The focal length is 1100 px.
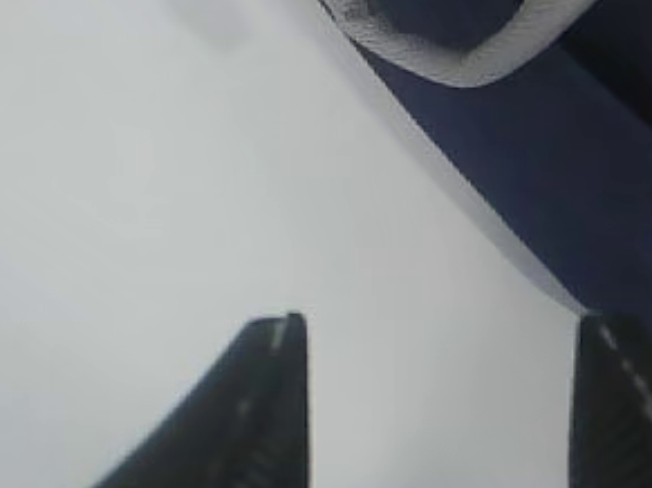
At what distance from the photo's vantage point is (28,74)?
1.344 feet

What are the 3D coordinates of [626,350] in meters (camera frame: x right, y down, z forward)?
(0.029, 0.010, 0.107)

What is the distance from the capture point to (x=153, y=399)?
0.37m

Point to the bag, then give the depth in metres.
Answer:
(603, 32), 0.275 metres

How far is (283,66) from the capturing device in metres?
0.41

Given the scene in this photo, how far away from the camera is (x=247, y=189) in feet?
1.29

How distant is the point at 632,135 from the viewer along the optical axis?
287 millimetres

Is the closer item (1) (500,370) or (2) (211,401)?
(2) (211,401)

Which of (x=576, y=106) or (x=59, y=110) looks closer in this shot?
(x=576, y=106)

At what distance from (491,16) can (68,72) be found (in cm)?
17.9

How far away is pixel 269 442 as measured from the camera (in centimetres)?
9.7

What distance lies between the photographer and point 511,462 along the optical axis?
36.5 centimetres

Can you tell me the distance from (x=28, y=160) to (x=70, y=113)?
0.87 inches

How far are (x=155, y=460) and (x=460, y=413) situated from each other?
0.944ft

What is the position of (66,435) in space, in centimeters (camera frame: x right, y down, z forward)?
(-8.2, 6.0, 37.2)

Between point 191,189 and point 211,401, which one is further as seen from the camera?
point 191,189

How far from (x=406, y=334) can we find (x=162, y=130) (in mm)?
114

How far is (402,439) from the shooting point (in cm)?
36.8
